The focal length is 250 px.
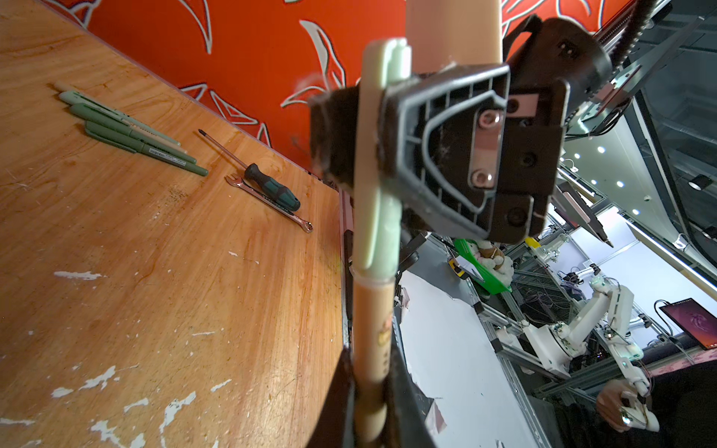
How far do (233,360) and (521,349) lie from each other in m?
0.807

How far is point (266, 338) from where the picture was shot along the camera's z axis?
1.019ft

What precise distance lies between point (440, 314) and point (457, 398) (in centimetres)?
17.3

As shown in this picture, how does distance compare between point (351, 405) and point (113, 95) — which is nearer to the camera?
point (351, 405)

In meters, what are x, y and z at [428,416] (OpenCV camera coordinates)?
(0.109, 0.277, 0.396)

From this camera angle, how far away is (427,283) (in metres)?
0.668

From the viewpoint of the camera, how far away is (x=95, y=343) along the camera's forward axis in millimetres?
218

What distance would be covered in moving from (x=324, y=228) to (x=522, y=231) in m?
0.440

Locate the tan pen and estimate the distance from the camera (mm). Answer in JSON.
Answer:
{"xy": [370, 329], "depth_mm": 68}

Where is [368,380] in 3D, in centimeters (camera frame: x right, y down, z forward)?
(0.3, 4.1, 7.2)

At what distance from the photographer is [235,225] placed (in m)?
0.381

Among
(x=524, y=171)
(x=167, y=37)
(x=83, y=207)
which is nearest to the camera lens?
(x=524, y=171)

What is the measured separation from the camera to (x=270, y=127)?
2.055 feet

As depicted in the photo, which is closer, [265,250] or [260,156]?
[265,250]

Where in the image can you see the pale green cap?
(374, 193)

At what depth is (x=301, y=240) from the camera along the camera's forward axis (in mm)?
453

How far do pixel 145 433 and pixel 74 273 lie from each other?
14.6cm

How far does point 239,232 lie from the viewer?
37.7 cm

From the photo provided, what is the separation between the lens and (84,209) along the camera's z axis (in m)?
0.269
